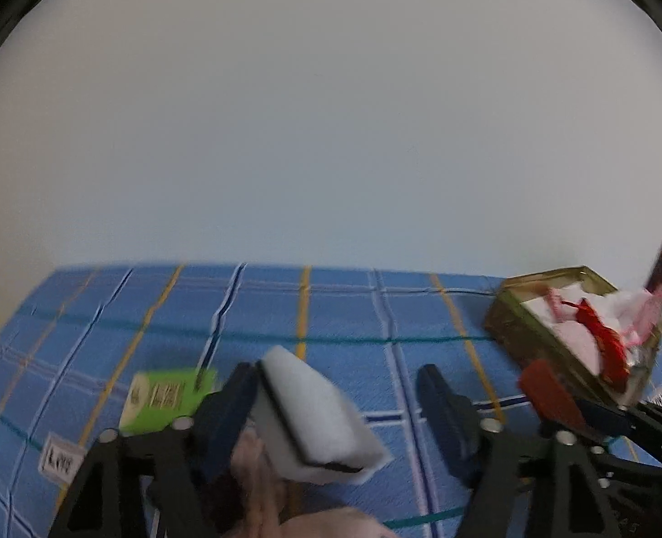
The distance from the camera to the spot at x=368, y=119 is 10.5 inches.
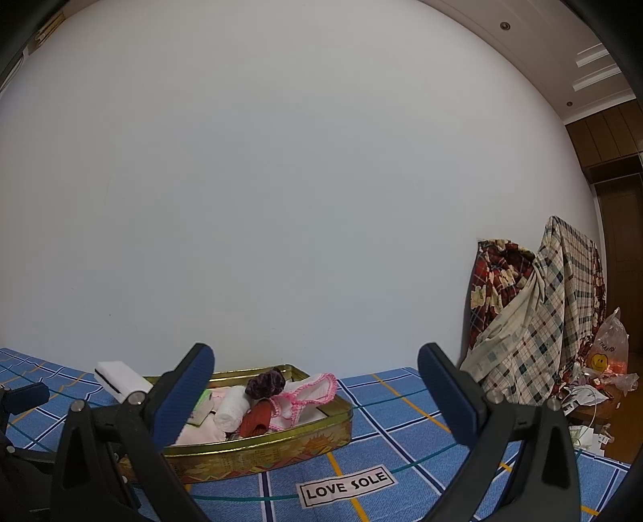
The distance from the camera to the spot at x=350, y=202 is 18.7 inches.
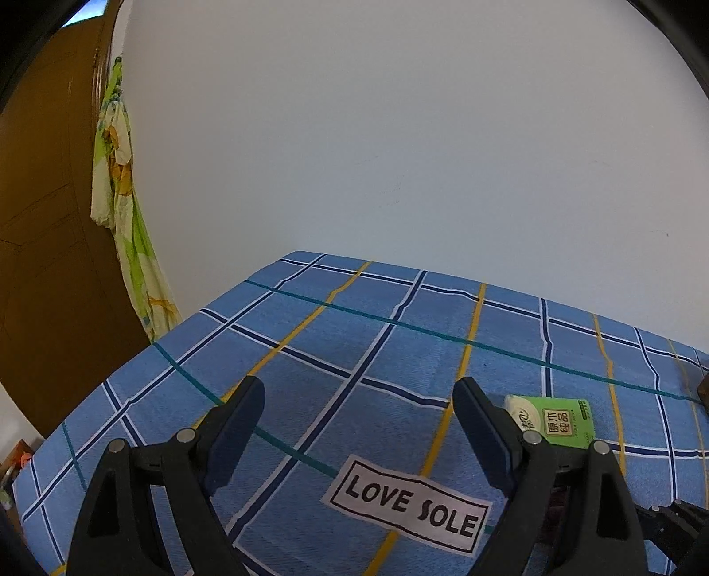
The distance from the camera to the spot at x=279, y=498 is 5.5 inches.
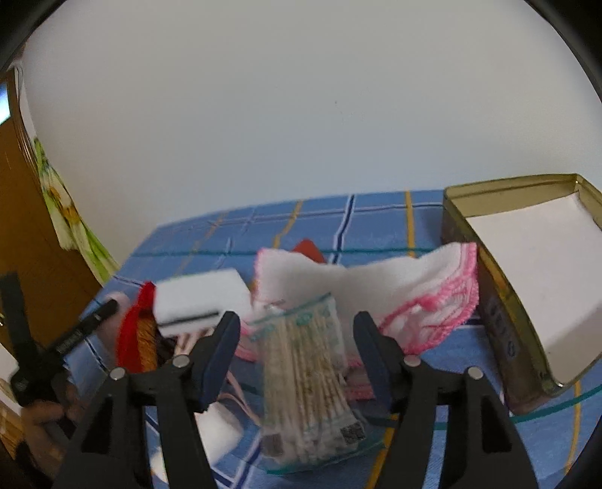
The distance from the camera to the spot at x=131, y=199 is 21.7 inches.
